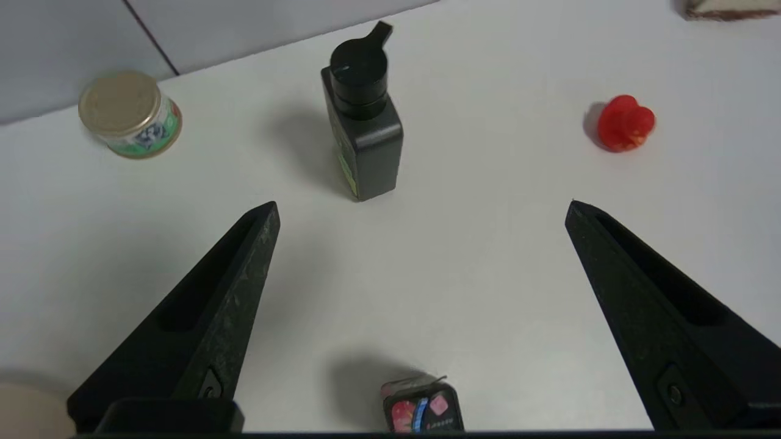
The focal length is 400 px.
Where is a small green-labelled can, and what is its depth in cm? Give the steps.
Location: (129, 113)
Endpoints: (99, 77), (160, 153)
Span in pixels = sqrt((160 - 99)^2 + (153 - 77)^2) = 97 px
Real span: about 7.9 cm
Distance = focal length * real span / span in pixels = 400 * 7.9 / 97 = 32.6 cm
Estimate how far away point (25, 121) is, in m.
0.351
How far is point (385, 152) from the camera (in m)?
0.264
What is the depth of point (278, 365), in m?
0.298
